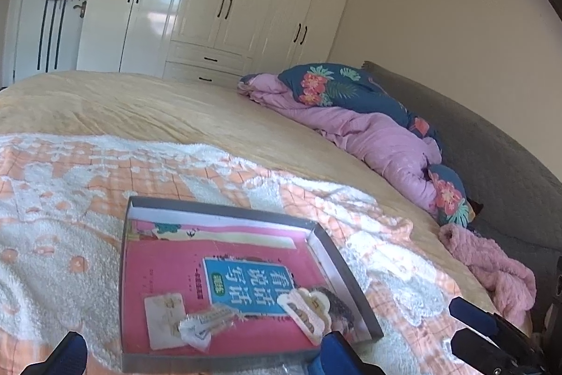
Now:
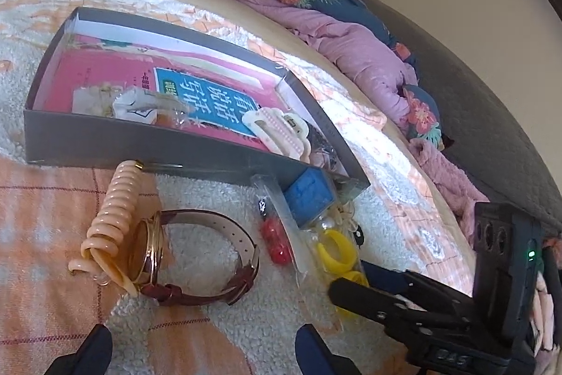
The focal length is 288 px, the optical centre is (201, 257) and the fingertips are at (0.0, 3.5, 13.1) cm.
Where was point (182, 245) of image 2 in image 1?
out of view
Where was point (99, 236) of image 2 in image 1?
out of view
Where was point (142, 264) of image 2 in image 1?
out of view
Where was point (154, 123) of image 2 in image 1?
[210, 348]
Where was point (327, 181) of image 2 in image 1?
[345, 346]
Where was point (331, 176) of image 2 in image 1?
[348, 339]
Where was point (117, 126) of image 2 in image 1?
[186, 359]
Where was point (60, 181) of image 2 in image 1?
out of view
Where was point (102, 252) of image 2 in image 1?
out of view
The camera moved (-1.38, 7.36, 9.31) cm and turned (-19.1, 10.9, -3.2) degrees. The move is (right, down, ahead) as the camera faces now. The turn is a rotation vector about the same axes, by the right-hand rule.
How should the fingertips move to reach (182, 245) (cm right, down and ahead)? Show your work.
In image 1: out of view, so can't triangulate
Estimated depth ≈ 16.0 cm
Right of the camera = (x - centre x) · depth / focal length = (182 - 201) · 16.0 / 288 = -1.1 cm
Down from the camera = (y - centre y) · depth / focal length = (245 - 257) · 16.0 / 288 = -0.7 cm
Offset = (right, down, depth) - fingertips = (-1.1, -0.7, 16.0) - (0.0, 3.5, 13.1) = (-1.1, -4.2, 2.9) cm
Between the fingers? no
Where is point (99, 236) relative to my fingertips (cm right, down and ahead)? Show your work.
In image 1: out of view, so can't triangulate
Estimated depth ≈ 12.7 cm
Right of the camera ≈ -4.7 cm
Down from the camera ≈ -1.0 cm
Offset = (right, down, depth) - fingertips = (-4.7, -1.0, 12.7) - (0.0, 3.5, 13.1) = (-4.7, -4.5, -0.4) cm
Between the fingers? no
